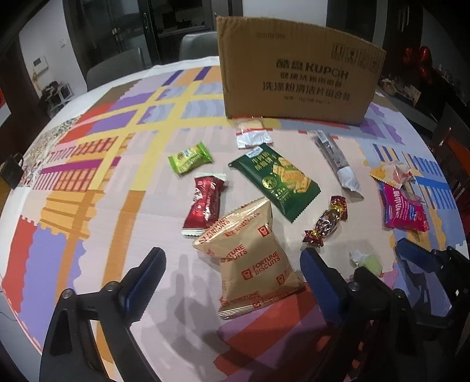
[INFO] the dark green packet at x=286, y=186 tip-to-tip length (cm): 8.3
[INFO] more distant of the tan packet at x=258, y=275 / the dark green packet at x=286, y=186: dark green packet
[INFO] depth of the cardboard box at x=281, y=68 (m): 0.174
